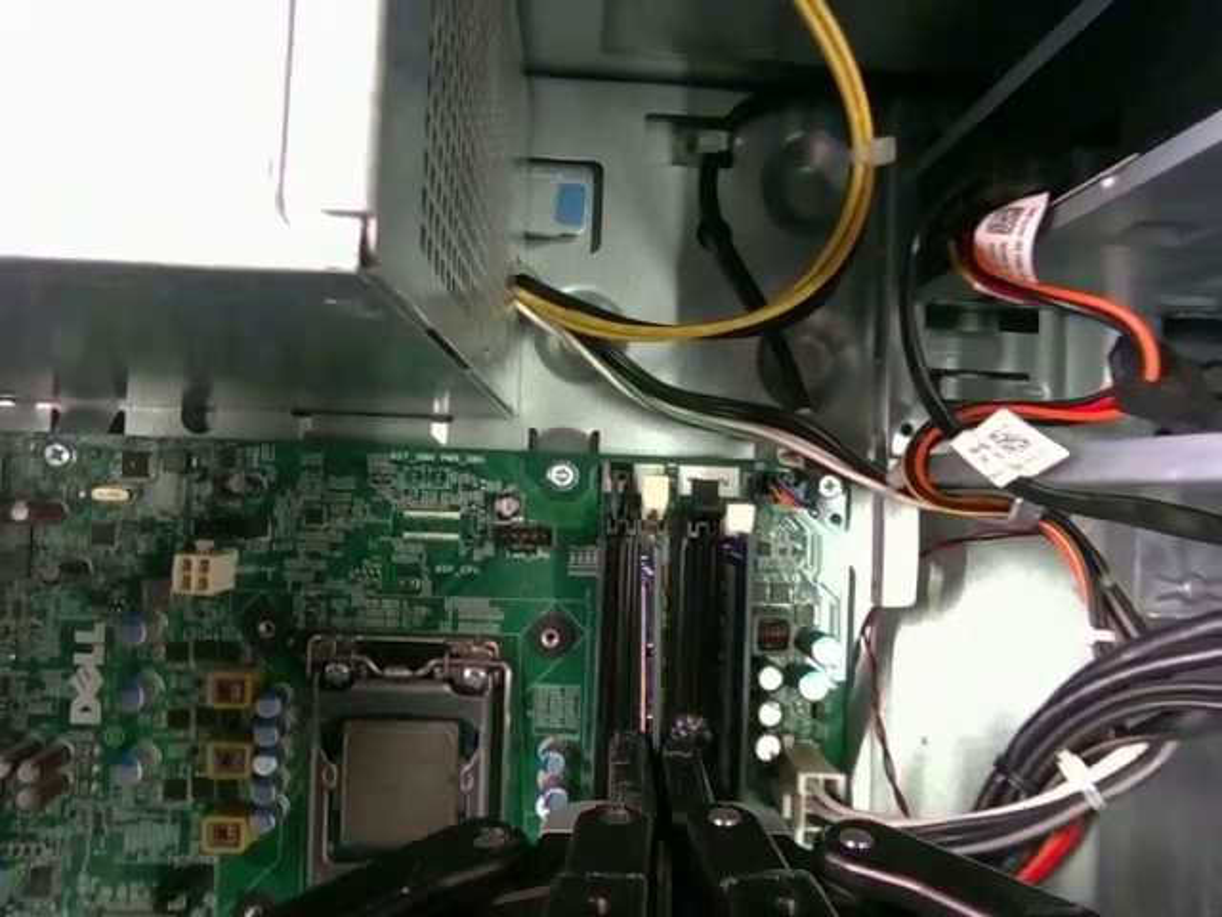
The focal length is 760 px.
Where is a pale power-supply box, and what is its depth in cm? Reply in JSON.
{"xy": [193, 134], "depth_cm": 6.2}
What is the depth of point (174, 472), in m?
0.199
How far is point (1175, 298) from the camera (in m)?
0.197
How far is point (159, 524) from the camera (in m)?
0.199
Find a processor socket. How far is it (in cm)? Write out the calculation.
Pixel: (403, 774)
Edges: (313, 759), (507, 757)
Span in pixels = √((507 − 313)² + (759 − 757)²) = 194 px
Physical span ≈ 5.0 cm
Depth = focal length × physical span ÷ span in pixels = 760 × 5.0 ÷ 194 = 19.6 cm
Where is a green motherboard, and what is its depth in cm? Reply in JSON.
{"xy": [384, 537], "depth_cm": 20.1}
